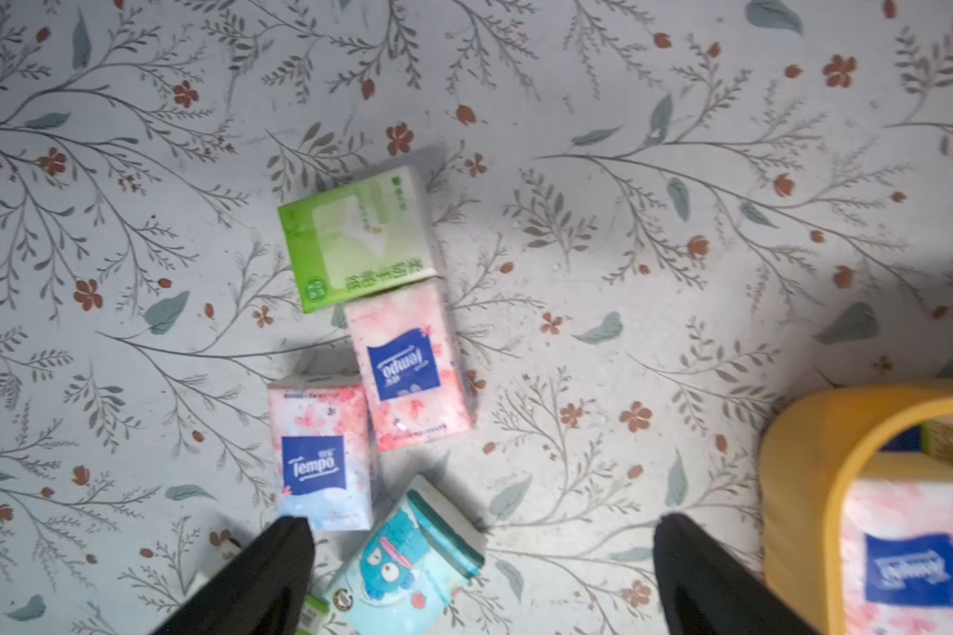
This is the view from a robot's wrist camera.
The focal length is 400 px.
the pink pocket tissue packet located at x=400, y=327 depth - 198 millimeters
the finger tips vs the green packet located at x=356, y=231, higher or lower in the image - lower
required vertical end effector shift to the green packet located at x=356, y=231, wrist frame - up 32 millimeters
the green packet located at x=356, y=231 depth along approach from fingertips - 131 millimeters
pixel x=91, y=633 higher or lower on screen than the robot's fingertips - lower
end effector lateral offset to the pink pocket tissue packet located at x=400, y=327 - left 38 millimeters
